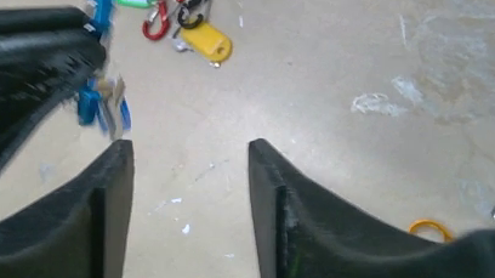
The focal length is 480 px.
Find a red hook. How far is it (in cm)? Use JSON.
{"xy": [159, 12], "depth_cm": 39.6}
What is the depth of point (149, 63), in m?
0.391
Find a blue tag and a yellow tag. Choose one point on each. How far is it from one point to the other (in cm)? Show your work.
Blue tag: at (96, 103), depth ~ 14.5 cm
Yellow tag: at (204, 41), depth ~ 36.6 cm
Offset in the image plane ~ 5.8 cm
Depth offset = 36.6 - 14.5 = 22.1 cm
Distance = sqrt(offset in the image plane**2 + depth offset**2) = sqrt(5.8**2 + 22.1**2) = 22.8 cm
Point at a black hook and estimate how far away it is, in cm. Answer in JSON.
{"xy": [197, 0], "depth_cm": 37.7}
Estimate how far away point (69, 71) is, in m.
0.136
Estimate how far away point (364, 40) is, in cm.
31.0
